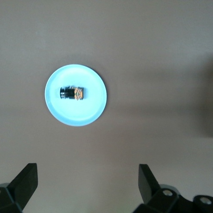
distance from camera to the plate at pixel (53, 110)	52.7 cm
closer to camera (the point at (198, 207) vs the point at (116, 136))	The point at (198, 207)
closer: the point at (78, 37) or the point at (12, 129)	The point at (78, 37)
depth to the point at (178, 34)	47.6 cm
